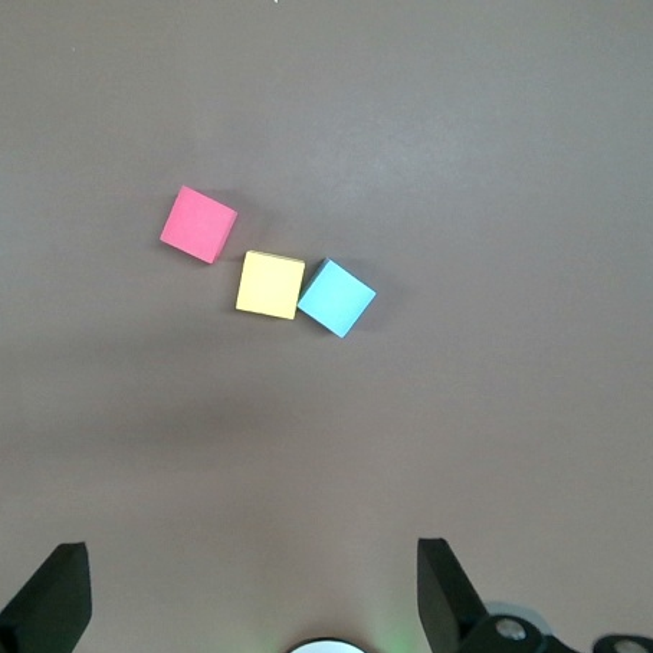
Measure the gap from the fingertips to the blue cube located at <337, 298>. Answer in m.
Approximately 0.438 m.

